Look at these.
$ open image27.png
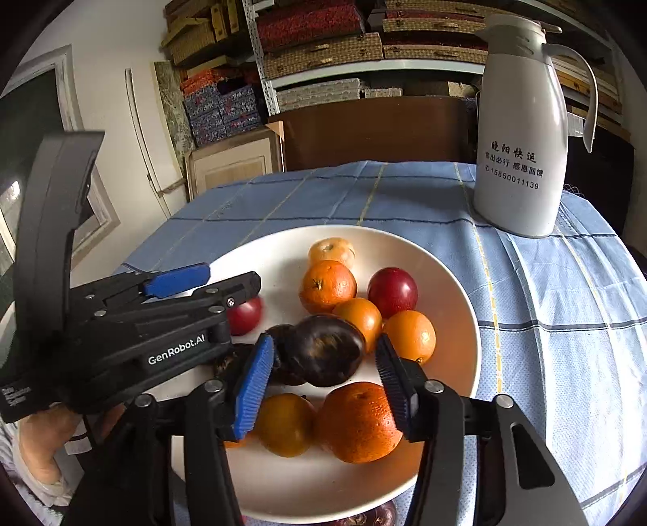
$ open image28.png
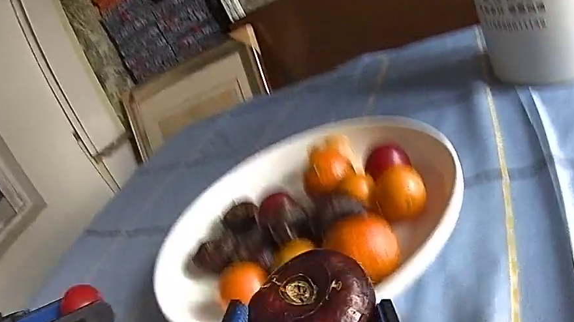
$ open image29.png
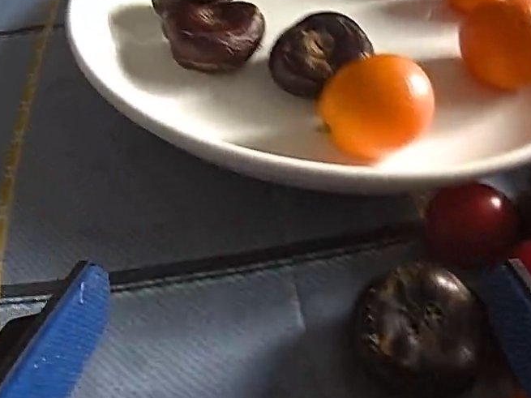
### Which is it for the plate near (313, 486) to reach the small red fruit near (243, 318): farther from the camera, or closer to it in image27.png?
farther

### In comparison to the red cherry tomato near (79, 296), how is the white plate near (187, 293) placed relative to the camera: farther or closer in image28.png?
farther

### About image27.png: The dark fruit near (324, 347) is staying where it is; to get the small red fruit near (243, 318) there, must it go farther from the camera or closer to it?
closer

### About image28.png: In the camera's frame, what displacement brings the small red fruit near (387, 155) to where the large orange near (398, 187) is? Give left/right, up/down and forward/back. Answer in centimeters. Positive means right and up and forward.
[+0.1, -2.7, -3.4]

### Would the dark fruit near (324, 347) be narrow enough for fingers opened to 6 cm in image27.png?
Yes.

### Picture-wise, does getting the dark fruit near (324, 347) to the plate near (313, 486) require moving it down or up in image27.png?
down

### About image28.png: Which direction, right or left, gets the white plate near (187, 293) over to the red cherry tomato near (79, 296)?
left

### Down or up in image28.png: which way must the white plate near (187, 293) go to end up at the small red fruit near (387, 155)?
up

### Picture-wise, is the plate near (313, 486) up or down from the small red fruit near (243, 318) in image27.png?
down

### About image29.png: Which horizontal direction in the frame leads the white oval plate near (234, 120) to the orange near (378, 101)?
right

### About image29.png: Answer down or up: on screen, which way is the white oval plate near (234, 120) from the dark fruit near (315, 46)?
down

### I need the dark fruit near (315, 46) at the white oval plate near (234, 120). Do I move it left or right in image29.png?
left

